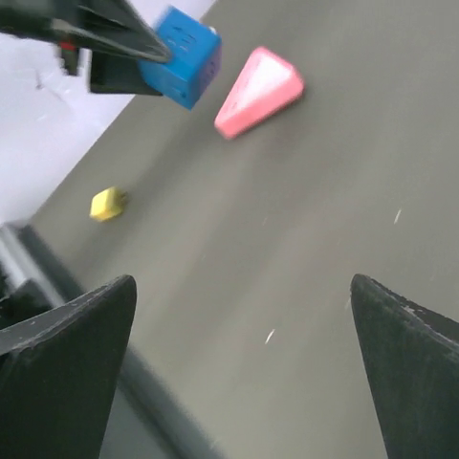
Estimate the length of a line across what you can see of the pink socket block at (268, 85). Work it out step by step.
Physical size ≈ 11.7 cm
Edges: (241, 132), (284, 60)
Apparent size = √((284 − 241)² + (132 − 60)²) = 84 px
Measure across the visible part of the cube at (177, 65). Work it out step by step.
Physical size ≈ 7.9 cm
Edges: (161, 92), (202, 24)
Apparent size = √((202 − 161)² + (92 − 24)²) = 79 px
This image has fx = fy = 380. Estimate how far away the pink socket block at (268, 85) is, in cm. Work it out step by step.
Distance from the camera = focal length × physical size ÷ apparent size = 380 × 11.7 ÷ 84 = 52.9 cm
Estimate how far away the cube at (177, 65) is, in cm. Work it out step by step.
Distance from the camera = focal length × physical size ÷ apparent size = 380 × 7.9 ÷ 79 = 38.0 cm
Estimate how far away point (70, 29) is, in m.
0.32
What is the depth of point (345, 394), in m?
0.34
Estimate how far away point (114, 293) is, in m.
0.12
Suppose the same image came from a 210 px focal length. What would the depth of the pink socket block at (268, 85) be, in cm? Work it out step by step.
Distance from the camera = focal length × physical size ÷ apparent size = 210 × 11.7 ÷ 84 = 29.2 cm
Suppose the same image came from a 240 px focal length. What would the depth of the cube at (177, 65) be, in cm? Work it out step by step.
Distance from the camera = focal length × physical size ÷ apparent size = 240 × 7.9 ÷ 79 = 24.0 cm
